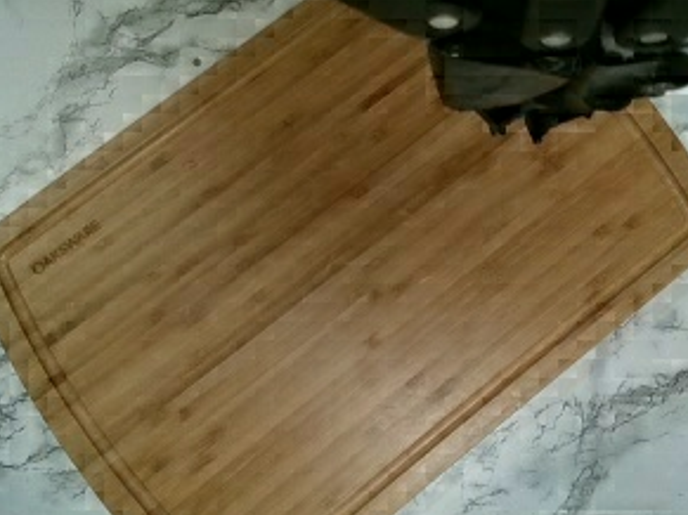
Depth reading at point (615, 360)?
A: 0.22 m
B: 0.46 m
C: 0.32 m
B
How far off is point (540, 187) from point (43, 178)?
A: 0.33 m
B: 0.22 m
A
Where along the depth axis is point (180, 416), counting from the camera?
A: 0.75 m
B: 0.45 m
B
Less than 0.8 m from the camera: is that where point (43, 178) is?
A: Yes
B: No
A
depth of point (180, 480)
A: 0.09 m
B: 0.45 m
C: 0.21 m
B
